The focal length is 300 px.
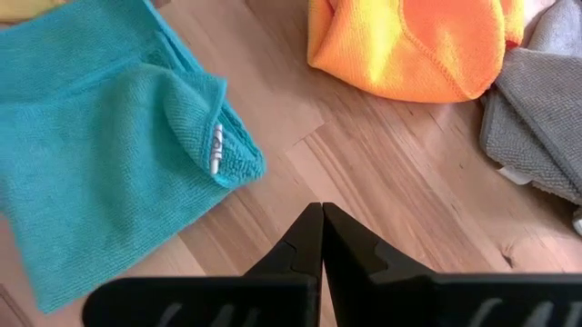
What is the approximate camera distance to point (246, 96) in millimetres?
210

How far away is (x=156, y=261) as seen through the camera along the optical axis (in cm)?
18.3

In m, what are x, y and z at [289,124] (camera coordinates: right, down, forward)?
(-0.004, -0.028, 0.212)

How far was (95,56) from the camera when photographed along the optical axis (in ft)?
0.63

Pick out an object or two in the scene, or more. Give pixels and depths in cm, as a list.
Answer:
- white tag (216,149): 17.3 cm

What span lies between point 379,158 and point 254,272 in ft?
0.57

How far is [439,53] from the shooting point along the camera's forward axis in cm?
22.4

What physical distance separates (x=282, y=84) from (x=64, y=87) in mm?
141

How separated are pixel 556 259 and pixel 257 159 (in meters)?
0.24

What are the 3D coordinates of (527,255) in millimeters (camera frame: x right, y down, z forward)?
(178, 70, 224)

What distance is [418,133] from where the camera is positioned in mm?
227

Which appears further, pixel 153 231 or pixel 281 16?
pixel 281 16

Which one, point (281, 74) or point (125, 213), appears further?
point (281, 74)

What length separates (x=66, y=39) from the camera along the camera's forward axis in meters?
0.19

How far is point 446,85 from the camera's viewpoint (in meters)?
0.20

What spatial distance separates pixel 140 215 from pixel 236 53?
0.421ft

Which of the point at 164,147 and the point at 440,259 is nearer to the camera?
the point at 164,147

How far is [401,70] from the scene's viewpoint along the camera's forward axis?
0.688 ft
